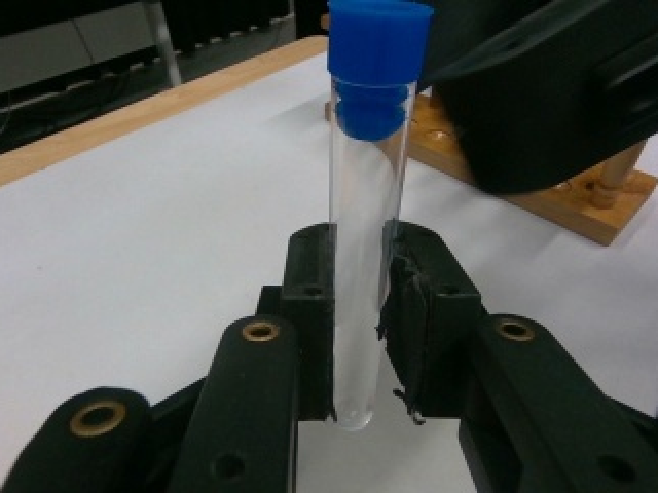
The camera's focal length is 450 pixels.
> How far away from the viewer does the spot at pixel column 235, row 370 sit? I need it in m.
0.063
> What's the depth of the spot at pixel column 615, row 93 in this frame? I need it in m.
0.060
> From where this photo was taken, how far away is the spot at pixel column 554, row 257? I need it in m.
0.262
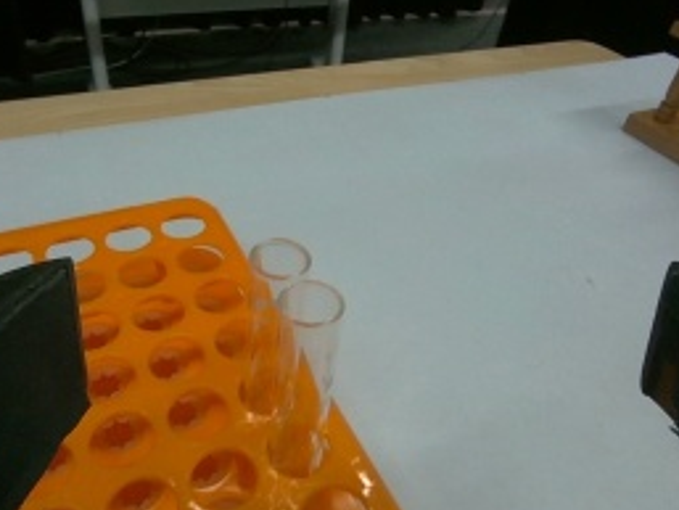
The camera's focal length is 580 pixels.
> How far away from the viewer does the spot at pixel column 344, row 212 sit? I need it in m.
0.338
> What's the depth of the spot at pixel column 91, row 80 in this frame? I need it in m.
1.627
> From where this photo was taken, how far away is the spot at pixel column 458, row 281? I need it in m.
0.303
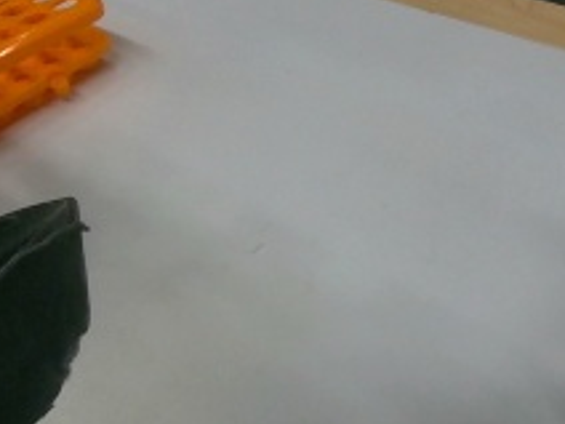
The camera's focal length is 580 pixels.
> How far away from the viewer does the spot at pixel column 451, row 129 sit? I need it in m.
0.322
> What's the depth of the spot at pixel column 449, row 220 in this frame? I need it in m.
0.276
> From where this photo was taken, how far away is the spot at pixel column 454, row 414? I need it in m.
0.213
